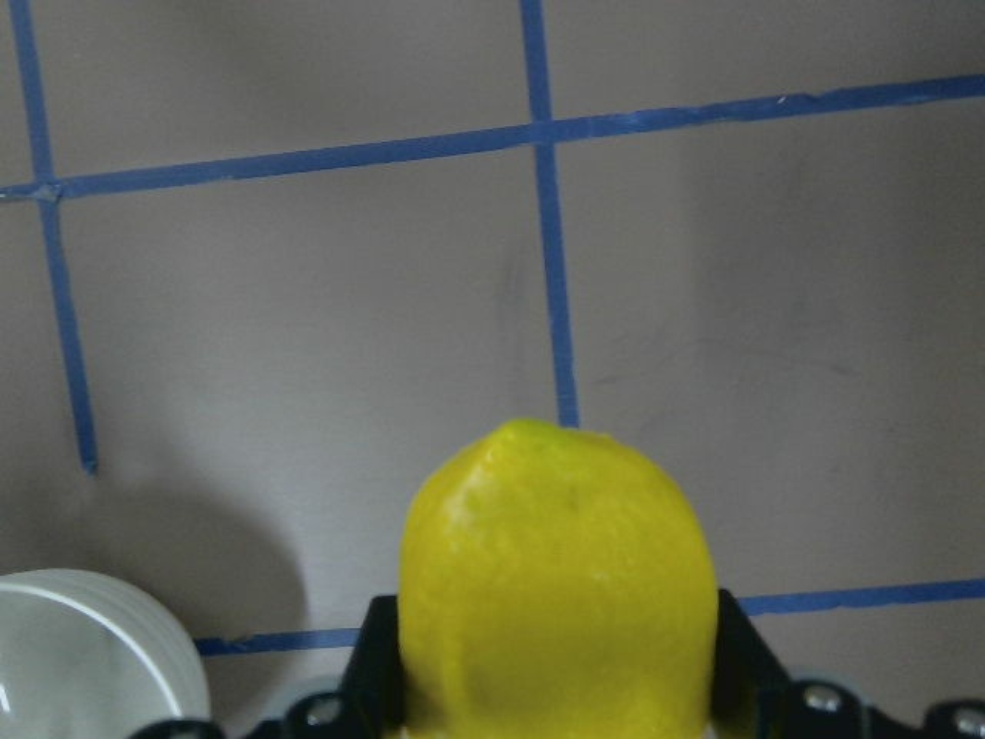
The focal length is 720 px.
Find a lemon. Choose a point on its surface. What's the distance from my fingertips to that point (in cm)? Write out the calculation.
Where the fingertips would meet: pixel (548, 629), depth ≈ 16.0 cm
Lemon: pixel (559, 596), depth ≈ 13.5 cm
Forward = object depth − fingertip depth = 13.5 − 16.0 = -2.5 cm
Right of the fingertips ≈ 0.0 cm
Down from the fingertips ≈ -1.5 cm
Straight-line distance = √(forward² + right² + down²) = √((-2.5)² + 0.0² + (-1.5)²) = 2.9 cm
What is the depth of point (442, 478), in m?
0.16
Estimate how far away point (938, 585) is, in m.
0.35
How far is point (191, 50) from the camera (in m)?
0.34
